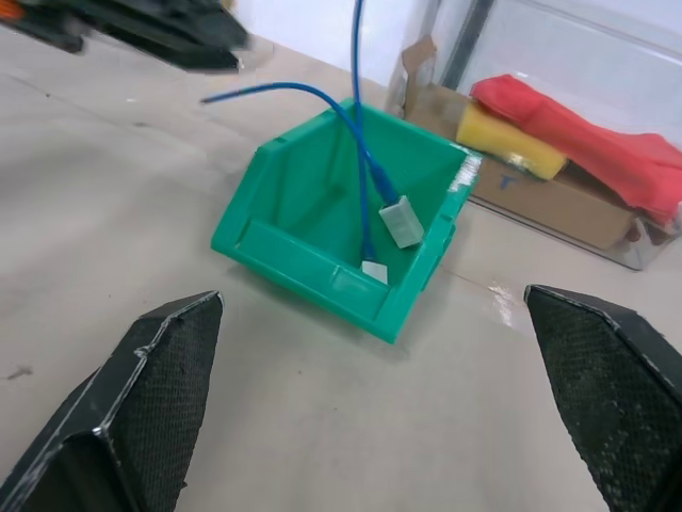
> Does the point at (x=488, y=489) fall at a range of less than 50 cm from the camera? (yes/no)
yes
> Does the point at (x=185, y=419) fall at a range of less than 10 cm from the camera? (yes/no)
yes
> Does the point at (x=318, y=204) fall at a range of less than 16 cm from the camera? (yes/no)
no
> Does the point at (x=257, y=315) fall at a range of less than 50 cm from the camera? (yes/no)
yes
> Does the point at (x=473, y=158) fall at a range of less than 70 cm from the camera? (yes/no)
yes
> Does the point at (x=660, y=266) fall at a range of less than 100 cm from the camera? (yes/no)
yes
